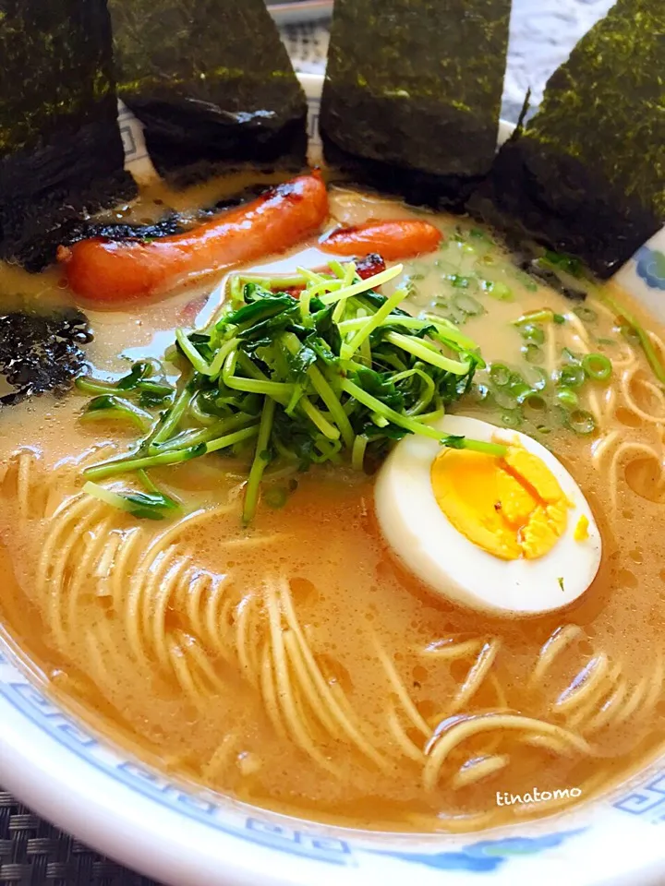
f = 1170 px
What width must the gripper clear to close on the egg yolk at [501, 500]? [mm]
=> Just about 31 mm.
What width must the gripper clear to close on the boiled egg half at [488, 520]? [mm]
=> Just about 38 mm.
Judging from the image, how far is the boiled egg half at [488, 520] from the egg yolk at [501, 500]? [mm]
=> About 7 mm, straight-line.
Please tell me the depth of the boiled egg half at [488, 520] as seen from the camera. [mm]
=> Looks like 246 mm.
